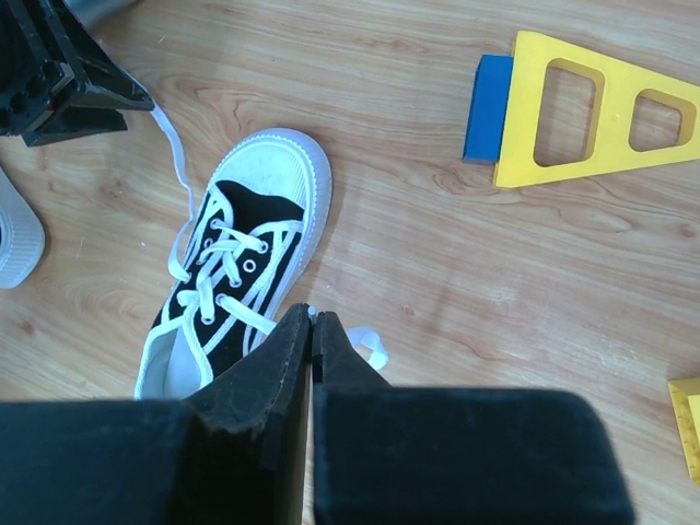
Input: Is point x=254, y=400 more in the foreground than point x=446, y=368?
Output: Yes.
Input: Is point x=94, y=384 more in the foreground than point x=598, y=277?
Output: No.
Input: Is point x=255, y=360 more in the foreground than point x=468, y=123?
Output: Yes.
Input: What's the distance from my viewpoint to point x=667, y=270?
Output: 30.4 centimeters.
Input: What's the distance between point x=255, y=360 and point x=468, y=123?
Output: 25.3 centimeters.
